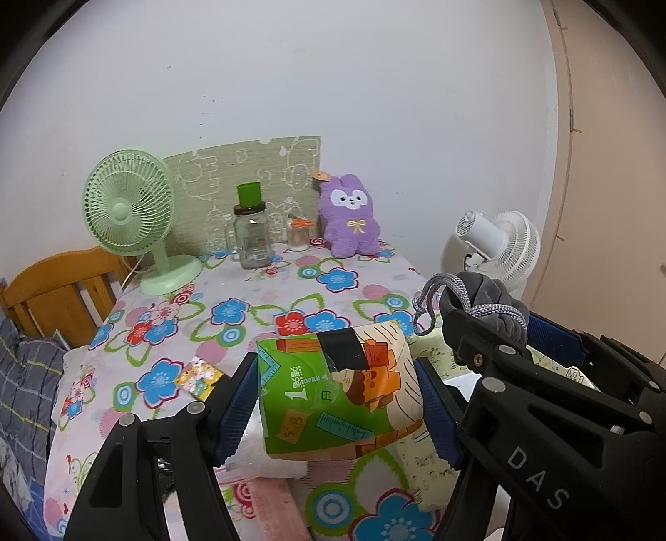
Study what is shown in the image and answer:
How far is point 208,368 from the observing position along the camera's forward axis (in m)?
0.290

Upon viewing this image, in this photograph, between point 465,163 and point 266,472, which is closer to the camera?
point 266,472

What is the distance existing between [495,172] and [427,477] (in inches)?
38.30

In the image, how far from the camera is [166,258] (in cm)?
51.3

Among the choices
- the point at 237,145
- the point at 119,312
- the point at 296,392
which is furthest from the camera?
the point at 237,145

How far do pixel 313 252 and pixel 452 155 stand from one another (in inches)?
21.48

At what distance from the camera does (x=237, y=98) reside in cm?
45.9

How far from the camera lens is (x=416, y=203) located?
0.738m

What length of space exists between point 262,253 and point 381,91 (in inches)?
21.19

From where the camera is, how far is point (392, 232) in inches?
30.40

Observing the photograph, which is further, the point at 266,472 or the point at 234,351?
the point at 234,351

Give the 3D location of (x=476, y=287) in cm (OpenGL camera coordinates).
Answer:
(7.6, 0.2, -12.5)

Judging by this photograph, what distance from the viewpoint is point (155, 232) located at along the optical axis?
0.396 metres

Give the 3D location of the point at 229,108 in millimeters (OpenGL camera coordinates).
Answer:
(-260, 443, -467)

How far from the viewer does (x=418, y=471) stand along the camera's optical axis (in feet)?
0.532

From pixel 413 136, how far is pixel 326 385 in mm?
745

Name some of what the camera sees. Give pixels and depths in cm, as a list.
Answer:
- card (199, 378): 27.4 cm

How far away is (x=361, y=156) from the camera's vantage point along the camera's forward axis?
62.3 centimetres
